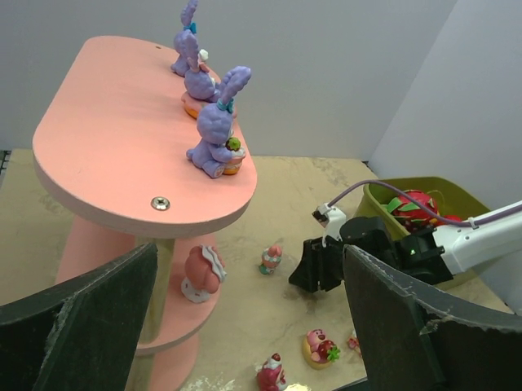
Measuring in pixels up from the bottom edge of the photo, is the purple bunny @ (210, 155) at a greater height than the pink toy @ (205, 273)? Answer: yes
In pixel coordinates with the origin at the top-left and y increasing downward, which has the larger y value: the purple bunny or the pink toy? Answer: the pink toy
